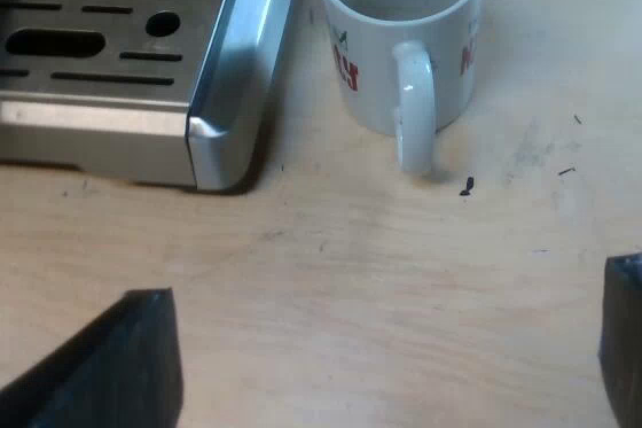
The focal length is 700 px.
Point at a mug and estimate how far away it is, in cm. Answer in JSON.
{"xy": [401, 26], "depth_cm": 33.1}
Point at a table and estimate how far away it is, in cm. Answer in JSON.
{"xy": [344, 256], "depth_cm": 36.8}
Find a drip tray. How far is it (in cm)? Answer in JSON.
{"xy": [103, 49], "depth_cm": 37.7}
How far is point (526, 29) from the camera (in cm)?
44.6
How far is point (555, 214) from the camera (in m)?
0.375
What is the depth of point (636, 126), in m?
0.402
